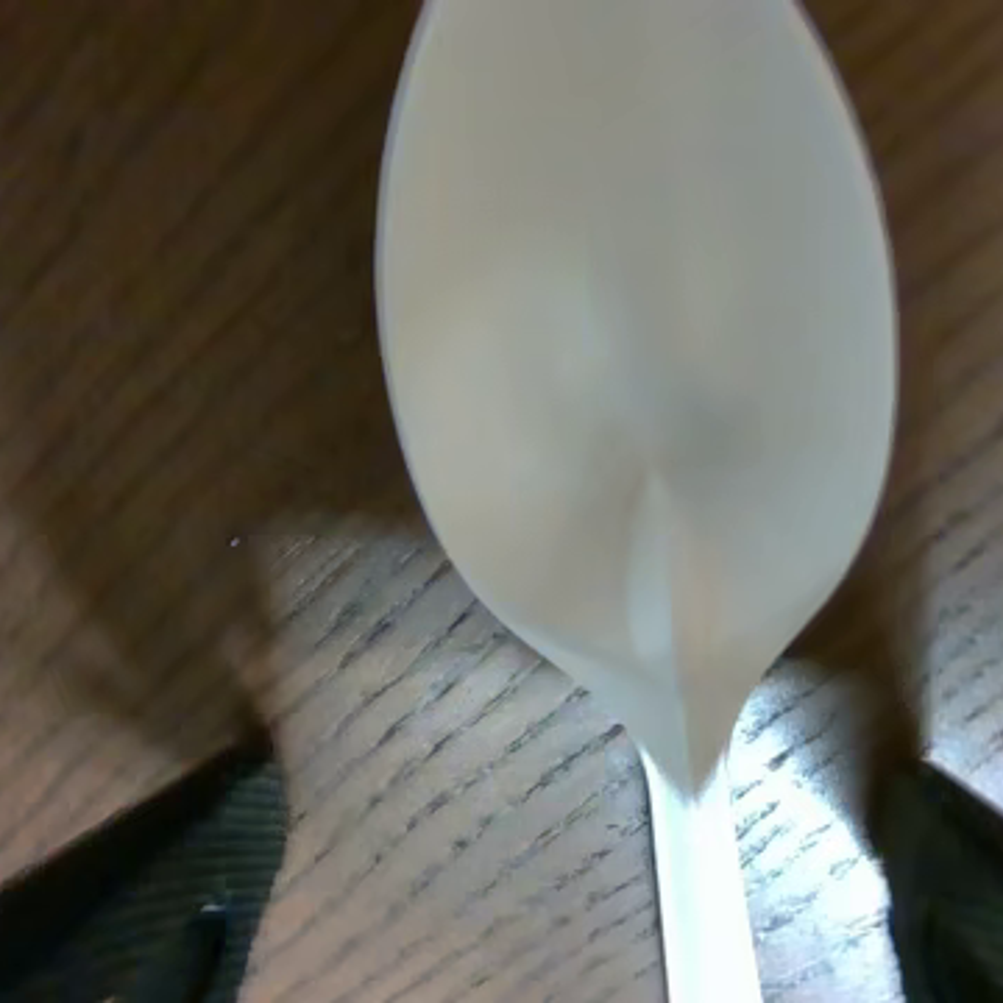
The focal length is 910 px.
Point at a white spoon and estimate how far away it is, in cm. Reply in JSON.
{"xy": [639, 363], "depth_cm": 7.4}
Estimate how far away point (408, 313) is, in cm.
7.1
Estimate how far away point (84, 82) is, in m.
0.069
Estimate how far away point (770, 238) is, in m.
0.069
